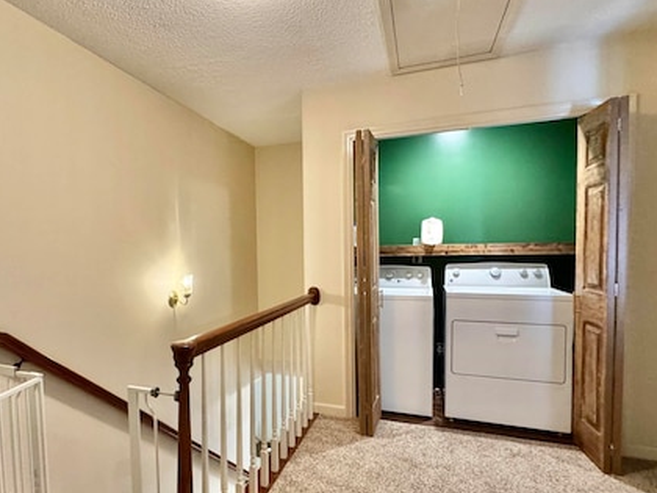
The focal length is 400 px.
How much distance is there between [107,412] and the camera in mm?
2115

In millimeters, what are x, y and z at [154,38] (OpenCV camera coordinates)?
(-966, -1126, 2095)

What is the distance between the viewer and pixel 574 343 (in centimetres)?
275

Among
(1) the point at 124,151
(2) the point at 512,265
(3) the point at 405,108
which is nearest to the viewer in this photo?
(1) the point at 124,151

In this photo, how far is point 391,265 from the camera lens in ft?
11.9

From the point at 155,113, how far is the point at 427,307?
7.79 ft

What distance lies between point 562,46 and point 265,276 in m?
3.04

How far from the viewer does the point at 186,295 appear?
301cm

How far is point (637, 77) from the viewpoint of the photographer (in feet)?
8.52

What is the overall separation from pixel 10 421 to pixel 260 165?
3412 mm

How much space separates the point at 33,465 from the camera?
4.72 feet

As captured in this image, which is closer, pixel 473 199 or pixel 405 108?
pixel 405 108

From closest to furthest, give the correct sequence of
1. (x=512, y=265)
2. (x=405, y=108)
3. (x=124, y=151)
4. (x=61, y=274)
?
(x=61, y=274) → (x=124, y=151) → (x=405, y=108) → (x=512, y=265)

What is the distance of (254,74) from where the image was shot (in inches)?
104

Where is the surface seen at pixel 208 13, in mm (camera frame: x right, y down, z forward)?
(-600, -1122, 1921)

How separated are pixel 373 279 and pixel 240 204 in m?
1.95

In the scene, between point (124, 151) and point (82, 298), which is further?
point (124, 151)

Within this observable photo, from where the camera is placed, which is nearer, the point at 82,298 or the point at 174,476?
the point at 82,298

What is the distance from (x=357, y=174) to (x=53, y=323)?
6.43 ft

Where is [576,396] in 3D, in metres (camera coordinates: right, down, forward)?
(1.47, 0.94, 2.70)

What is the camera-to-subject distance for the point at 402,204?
3.67 m

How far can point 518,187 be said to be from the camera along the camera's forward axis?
3.48 metres

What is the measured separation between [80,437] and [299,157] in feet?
10.7
